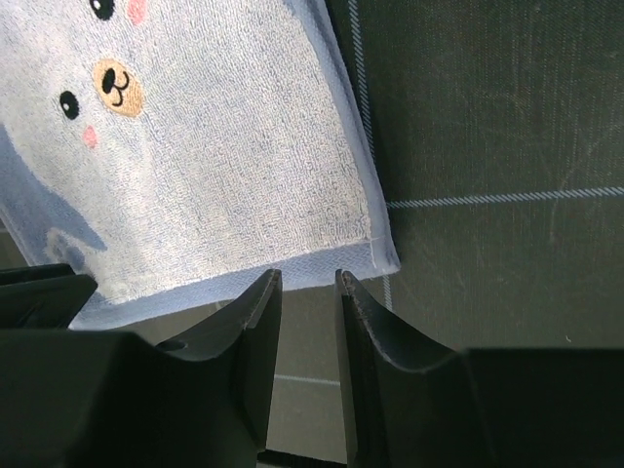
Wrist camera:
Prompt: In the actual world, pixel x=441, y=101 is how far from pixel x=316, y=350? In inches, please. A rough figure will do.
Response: approximately 6 inches

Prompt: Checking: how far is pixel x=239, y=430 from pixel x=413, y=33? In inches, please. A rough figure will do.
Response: approximately 6 inches

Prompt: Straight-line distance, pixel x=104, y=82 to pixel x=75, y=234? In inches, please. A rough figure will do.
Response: approximately 4 inches

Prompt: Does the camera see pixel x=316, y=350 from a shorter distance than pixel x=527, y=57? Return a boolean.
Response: false

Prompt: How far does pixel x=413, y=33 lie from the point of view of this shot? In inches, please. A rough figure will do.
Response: approximately 6 inches

